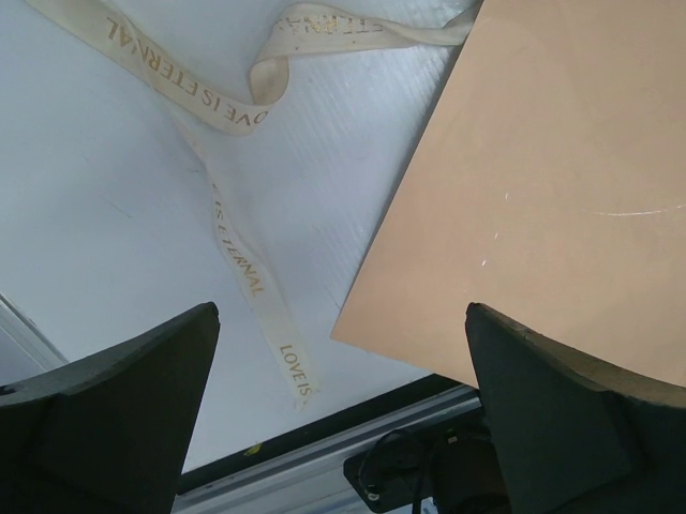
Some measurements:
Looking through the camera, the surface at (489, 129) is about 24.5 centimeters away.
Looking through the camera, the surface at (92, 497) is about 7.7 centimeters away.
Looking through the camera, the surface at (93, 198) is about 25.6 centimeters away.
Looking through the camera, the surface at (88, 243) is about 26.9 centimeters away.
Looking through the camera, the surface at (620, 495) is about 6.8 centimeters away.
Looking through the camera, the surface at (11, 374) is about 31.6 centimeters away.
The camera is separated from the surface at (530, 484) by 9.7 centimeters.
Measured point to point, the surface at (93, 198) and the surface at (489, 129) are 24.4 centimeters apart.
